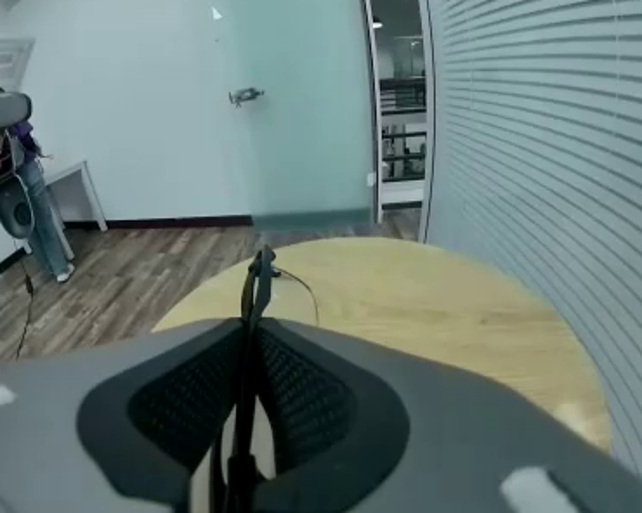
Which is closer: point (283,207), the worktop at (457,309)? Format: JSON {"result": "worktop at (457,309)"}
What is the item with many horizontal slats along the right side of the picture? A window blind
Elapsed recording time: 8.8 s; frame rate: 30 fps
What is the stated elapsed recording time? 8.8 s
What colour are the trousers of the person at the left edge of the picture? Blue
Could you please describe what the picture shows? The picture shows a wide-angle indoor view over a grey and black device towards a rounded table, with a glass door, slatted blinds and a person standing at the left edge.
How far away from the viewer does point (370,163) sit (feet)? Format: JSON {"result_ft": 5.6}
